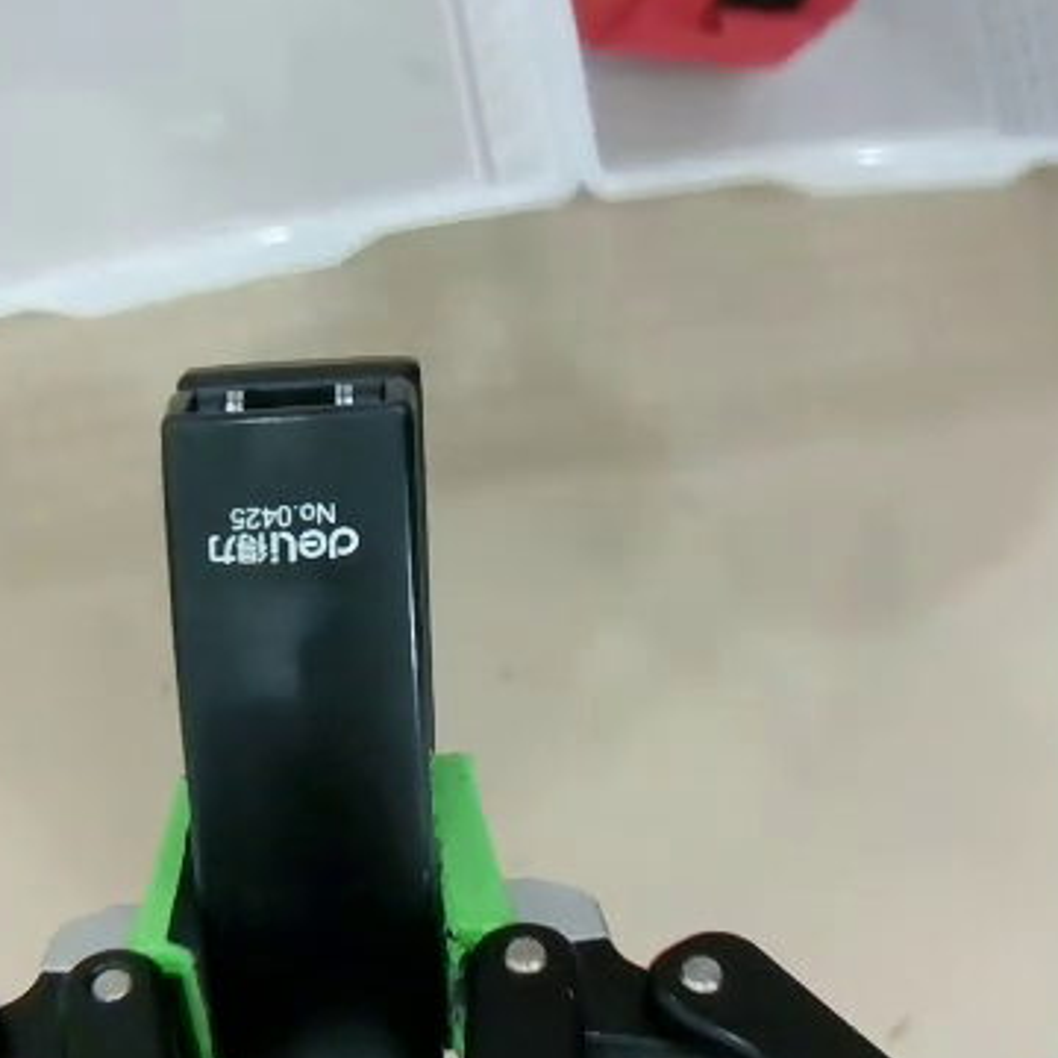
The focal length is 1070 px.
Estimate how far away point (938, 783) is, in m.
0.42
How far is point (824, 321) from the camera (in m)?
0.37
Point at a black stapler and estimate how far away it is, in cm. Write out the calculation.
Position in the image: (304, 730)
Edge pixels: (188, 801), (432, 787)
Apparent span = √((432 - 188)² + (801 - 787)²) = 244 px
Real span ≈ 2.6 cm
Depth = focal length · real span / apparent span = 1070 · 2.6 / 244 = 11.4 cm
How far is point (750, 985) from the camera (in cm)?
9.8
